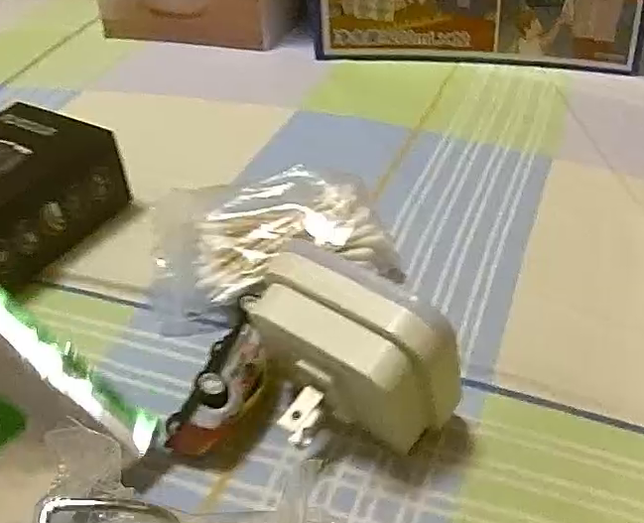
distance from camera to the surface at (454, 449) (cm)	24.5
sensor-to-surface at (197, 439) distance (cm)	23.6
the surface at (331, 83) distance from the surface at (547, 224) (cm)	17.3
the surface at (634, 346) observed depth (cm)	28.4
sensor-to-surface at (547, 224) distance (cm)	34.4
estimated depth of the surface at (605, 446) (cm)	24.6
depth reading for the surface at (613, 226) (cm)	34.5
